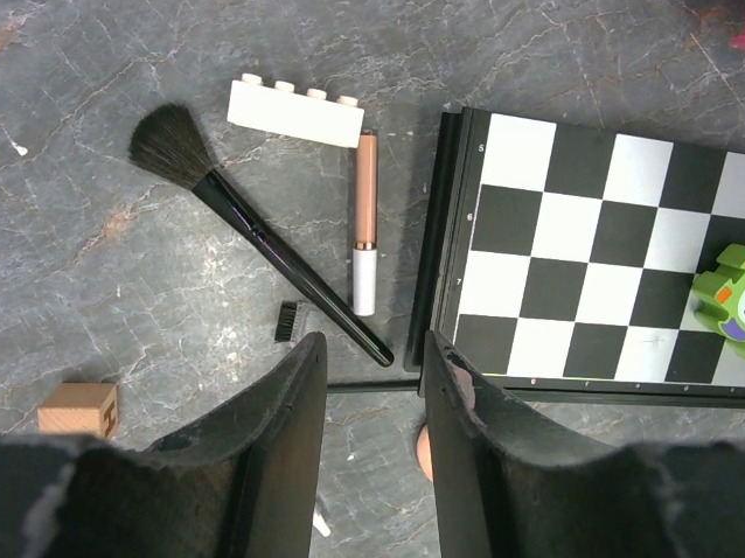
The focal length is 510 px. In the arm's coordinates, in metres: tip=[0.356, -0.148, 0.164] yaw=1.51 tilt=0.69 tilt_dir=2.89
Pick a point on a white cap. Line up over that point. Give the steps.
White cap: pixel (363, 257)
Going straight down, the gripper lands at: (335, 258)
Offset right in the image ≈ 0.015 m
Offset up in the image ≈ 0.003 m
Image right, in the arm's axes = (cos(yaw), sin(yaw)) = (cos(1.51), sin(1.51)) = (0.061, 0.998)
Image up, in the arm's axes = (-sin(yaw), cos(yaw)) = (-0.998, 0.061)
Move = offset right · image right + offset up · image up = 0.015 · (0.061, 0.998) + 0.003 · (-0.998, 0.061) = (-0.002, 0.015) m
Target = tip + move = (0.356, -0.148) + (-0.002, 0.015) = (0.354, -0.133) m
Distance to move = √((-0.002)² + 0.015²) = 0.015 m
Lined up already (within 0.02 m)? 0.015 < 0.02, so yes
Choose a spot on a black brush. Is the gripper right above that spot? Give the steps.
Black brush: pixel (167, 152)
Going straight down, the gripper lands at: (335, 258)
Offset right in the image ≈ -0.085 m
Offset up in the image ≈ 0.060 m
Image right, in the arm's axes = (cos(yaw), sin(yaw)) = (cos(1.51), sin(1.51)) = (0.061, 0.998)
Image up, in the arm's axes = (-sin(yaw), cos(yaw)) = (-0.998, 0.061)
Move = offset right · image right + offset up · image up = -0.085 · (0.061, 0.998) + 0.060 · (-0.998, 0.061) = (-0.065, -0.081) m
Target = tip + move = (0.356, -0.148) + (-0.065, -0.081) = (0.291, -0.229) m
Distance to move = √((-0.065)² + (-0.081)²) = 0.104 m
Lined up (within 0.02 m)? 0.104 ≥ 0.02, so no
